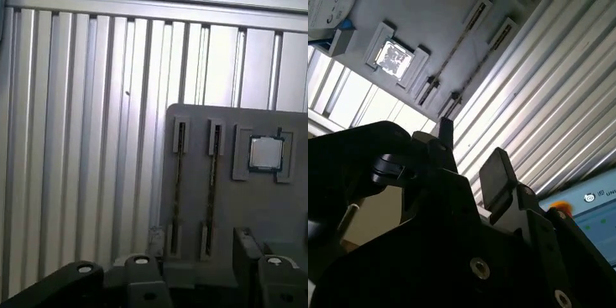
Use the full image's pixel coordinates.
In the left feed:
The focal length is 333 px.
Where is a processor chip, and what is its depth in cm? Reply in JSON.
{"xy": [267, 152], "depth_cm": 34.3}
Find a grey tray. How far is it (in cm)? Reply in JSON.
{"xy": [275, 218], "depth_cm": 36.0}
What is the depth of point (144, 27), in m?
0.35
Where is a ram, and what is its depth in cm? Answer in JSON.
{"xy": [180, 183], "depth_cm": 35.4}
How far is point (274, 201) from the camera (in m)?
0.36
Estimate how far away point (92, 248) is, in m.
0.37
